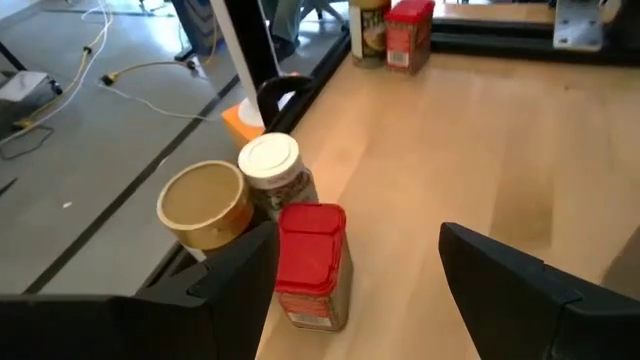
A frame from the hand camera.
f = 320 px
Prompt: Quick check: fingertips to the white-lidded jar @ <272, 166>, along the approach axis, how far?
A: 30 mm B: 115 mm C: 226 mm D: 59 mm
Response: B

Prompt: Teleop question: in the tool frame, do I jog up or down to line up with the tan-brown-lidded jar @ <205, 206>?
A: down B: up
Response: A

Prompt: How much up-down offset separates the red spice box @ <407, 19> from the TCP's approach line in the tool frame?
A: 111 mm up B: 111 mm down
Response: A

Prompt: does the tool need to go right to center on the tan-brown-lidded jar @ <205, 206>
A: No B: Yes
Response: A

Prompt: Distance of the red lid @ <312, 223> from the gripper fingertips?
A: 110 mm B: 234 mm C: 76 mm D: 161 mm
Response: A

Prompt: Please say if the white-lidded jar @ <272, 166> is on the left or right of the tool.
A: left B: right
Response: A

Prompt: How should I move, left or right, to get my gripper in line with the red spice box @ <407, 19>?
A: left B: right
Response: B

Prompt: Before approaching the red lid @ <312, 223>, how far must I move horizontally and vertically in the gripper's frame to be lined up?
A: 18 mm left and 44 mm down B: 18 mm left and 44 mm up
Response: A

